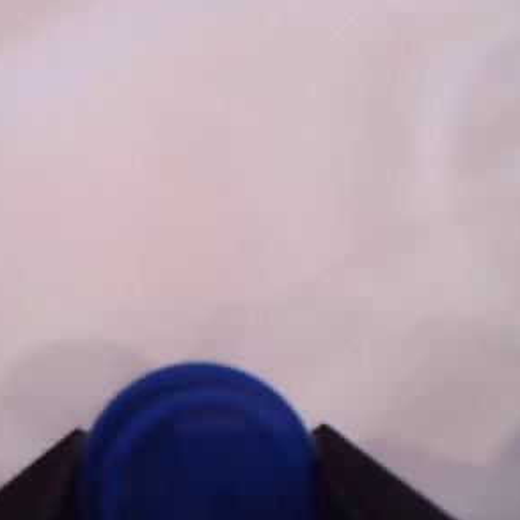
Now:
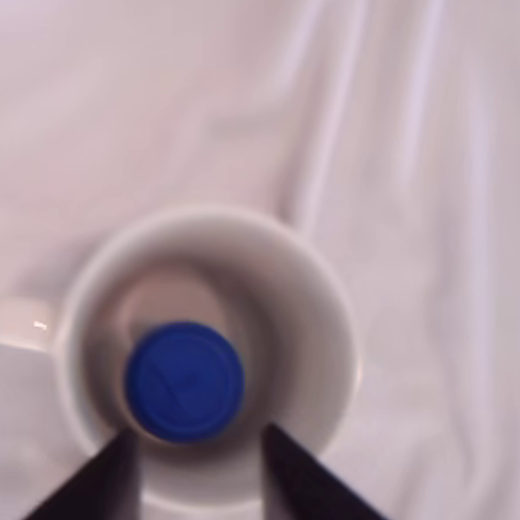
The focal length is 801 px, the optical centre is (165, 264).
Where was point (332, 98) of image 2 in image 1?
out of view
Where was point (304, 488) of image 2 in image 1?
on the gripper
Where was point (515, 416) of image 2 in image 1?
out of view
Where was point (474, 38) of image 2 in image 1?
out of view
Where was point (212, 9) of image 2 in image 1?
out of view
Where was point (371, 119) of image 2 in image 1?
out of view
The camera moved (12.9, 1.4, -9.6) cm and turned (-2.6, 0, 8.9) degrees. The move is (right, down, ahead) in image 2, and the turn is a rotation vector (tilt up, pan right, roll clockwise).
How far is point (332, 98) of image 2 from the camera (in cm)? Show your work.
In image 1: out of view, so can't triangulate
Depth by eye ~ 31.2 cm
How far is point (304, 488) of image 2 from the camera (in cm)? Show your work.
In image 1: it moves with the camera, so can't triangulate
Depth by eye ~ 10.6 cm
